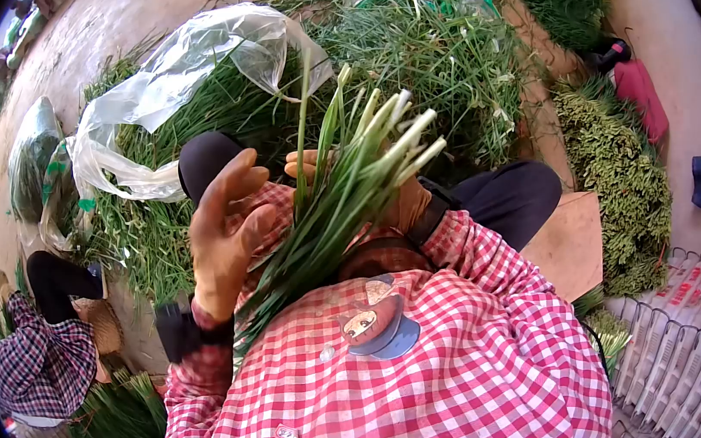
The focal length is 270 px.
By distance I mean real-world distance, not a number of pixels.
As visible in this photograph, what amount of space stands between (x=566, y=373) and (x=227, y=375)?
1.113 feet

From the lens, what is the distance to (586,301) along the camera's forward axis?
2.100ft

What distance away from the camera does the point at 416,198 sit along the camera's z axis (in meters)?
0.30

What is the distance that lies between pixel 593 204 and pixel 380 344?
2.384ft

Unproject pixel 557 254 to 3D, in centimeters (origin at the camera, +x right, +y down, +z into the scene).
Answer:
(49.6, 8.4, 49.8)

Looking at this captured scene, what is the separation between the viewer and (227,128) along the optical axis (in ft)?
1.76

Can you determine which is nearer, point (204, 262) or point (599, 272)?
point (204, 262)

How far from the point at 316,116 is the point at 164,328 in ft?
1.73

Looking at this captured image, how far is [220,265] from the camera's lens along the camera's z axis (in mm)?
220

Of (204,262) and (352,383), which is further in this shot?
(204,262)

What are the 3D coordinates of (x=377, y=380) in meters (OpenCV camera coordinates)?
(0.018, 0.111, 0.159)

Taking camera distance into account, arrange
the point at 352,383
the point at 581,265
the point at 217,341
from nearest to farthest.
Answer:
the point at 352,383, the point at 217,341, the point at 581,265

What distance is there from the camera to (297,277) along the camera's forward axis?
11.74 inches

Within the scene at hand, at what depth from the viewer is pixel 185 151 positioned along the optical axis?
31.4 cm

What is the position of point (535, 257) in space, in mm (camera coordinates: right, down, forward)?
(414, 87, 492)

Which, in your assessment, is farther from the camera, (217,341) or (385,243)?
(385,243)

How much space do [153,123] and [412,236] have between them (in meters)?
0.57

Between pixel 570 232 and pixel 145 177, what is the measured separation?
39.15 inches

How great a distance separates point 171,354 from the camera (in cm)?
20.4

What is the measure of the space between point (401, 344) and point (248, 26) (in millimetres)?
645

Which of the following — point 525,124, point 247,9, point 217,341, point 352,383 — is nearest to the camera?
point 352,383

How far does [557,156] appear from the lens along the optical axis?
0.79 m

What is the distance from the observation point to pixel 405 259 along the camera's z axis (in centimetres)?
32.3
